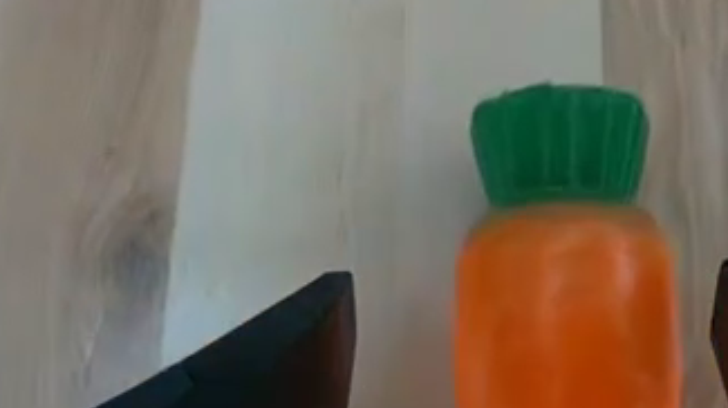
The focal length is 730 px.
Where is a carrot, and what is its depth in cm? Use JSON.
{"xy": [565, 326], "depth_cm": 11.0}
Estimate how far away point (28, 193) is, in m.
0.144
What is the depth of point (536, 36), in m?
0.161
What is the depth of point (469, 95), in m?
0.156
